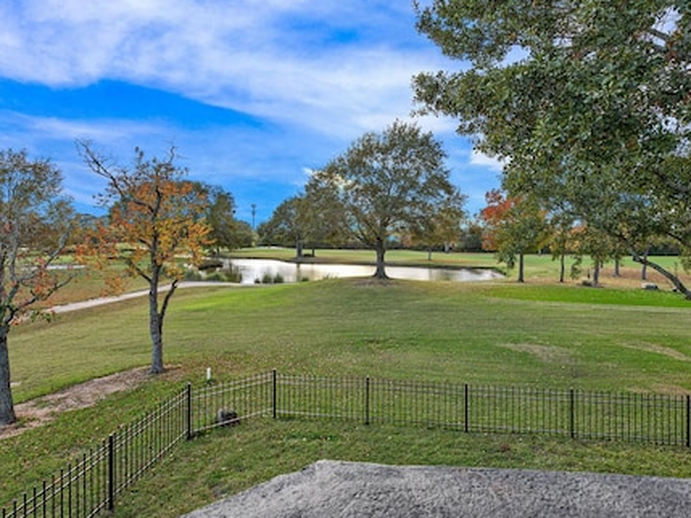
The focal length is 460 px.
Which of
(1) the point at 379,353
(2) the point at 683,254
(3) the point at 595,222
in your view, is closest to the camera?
(3) the point at 595,222

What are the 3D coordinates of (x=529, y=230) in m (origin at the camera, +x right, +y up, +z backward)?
(12.08, 1.89, -29.79)

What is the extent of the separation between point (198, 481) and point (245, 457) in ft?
3.42

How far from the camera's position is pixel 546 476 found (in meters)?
6.93

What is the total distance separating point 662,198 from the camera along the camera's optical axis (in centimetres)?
947

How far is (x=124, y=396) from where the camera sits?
13.8m

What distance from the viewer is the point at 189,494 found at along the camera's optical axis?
8.14 meters

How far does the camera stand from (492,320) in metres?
24.7

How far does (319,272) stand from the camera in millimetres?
64797

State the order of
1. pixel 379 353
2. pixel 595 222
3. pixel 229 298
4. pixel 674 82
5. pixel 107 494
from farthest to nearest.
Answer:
1. pixel 229 298
2. pixel 379 353
3. pixel 595 222
4. pixel 107 494
5. pixel 674 82

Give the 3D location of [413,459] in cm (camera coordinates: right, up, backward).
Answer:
(131, -378, -900)

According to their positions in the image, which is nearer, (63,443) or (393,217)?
(63,443)

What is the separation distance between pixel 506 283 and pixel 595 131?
39060mm

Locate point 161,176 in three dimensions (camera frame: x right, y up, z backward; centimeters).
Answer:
(-618, 285, -1596)

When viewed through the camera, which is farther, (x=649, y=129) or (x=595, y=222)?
(x=595, y=222)

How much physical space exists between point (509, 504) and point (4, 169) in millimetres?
20246

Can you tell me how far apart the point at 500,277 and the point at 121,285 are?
49.4 metres

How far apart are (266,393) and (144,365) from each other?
6.19 metres

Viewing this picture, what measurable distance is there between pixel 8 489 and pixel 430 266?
2621 inches

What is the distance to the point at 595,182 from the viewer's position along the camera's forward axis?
10.4 metres

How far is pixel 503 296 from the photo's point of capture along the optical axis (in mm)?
36564

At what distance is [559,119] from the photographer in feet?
22.6

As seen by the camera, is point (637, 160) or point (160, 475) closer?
point (637, 160)
